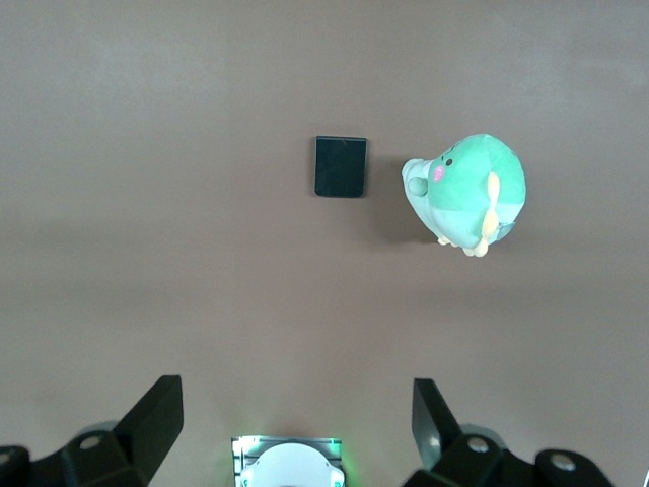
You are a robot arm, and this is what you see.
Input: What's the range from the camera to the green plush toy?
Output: 409 millimetres.
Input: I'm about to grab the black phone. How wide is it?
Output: 72 millimetres.
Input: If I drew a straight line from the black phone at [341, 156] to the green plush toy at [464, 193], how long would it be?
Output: 213 millimetres.
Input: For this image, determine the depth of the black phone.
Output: 566 millimetres.
